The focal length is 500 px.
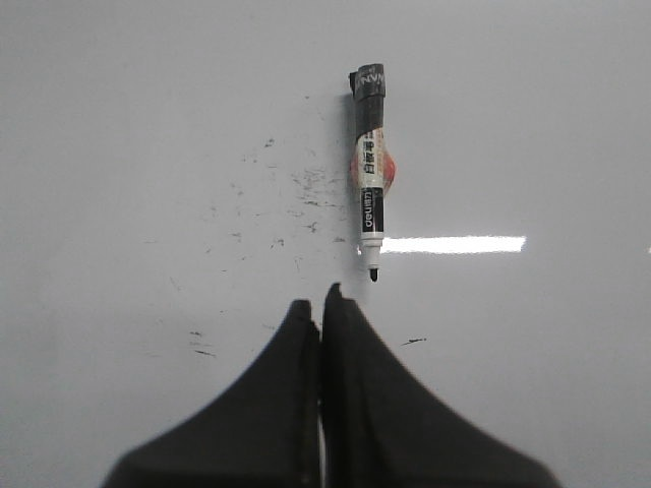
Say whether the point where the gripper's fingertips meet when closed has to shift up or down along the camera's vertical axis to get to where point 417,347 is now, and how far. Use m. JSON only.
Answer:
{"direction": "down", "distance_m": 0.048}

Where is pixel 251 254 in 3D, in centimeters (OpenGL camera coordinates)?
(-4.9, -2.1, -33.4)

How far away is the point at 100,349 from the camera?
0.327 m

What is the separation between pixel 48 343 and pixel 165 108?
0.563 feet

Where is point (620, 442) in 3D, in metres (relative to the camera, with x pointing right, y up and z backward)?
(0.187, -0.139, -0.321)

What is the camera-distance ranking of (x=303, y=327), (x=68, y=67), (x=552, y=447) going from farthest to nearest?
1. (x=68, y=67)
2. (x=552, y=447)
3. (x=303, y=327)

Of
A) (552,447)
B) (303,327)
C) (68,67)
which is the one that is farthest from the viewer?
(68,67)

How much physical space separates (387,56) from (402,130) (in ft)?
0.173

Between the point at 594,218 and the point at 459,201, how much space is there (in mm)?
90

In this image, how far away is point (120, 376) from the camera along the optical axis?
0.325 meters

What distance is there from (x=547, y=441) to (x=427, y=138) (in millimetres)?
210

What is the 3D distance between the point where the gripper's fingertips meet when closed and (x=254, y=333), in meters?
0.220

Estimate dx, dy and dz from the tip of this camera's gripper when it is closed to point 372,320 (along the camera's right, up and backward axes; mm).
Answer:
(31, -31, -214)

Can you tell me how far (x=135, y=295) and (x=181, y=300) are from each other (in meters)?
0.030

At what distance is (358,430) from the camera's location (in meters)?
0.063

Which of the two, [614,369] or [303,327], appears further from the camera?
[614,369]

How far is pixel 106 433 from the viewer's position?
1.057 feet

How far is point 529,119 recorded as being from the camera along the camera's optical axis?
343 mm

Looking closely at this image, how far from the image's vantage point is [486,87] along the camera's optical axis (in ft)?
1.131

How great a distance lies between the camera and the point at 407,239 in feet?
1.100

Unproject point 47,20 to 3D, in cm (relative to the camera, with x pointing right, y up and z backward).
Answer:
(-19.0, 13.9, -34.6)

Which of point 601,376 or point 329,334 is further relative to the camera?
point 601,376

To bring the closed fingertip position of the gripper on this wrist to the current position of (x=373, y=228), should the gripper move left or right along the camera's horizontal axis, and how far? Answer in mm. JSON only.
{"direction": "right", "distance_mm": 30}

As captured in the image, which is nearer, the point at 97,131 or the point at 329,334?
the point at 329,334

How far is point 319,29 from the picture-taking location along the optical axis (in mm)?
348

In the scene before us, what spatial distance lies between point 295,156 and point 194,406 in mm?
176

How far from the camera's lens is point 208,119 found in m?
0.342
